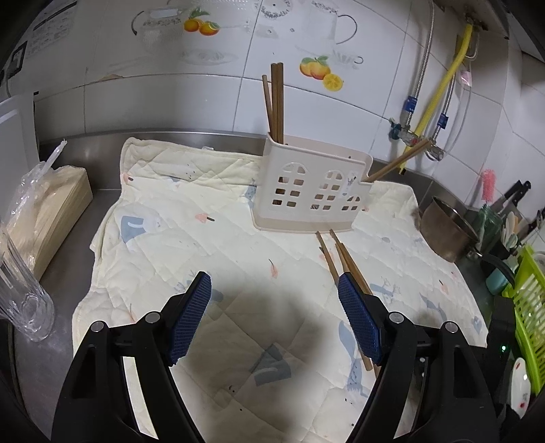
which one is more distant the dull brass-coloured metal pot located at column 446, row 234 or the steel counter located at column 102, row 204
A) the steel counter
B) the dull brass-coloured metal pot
B
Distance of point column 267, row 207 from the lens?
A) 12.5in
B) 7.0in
A
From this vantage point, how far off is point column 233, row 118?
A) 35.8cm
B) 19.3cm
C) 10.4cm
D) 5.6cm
A
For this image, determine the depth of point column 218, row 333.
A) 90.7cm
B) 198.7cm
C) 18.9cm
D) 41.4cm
C
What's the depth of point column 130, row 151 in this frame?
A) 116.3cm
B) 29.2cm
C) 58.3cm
B
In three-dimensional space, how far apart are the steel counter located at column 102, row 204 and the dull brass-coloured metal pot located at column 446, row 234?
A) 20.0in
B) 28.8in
B
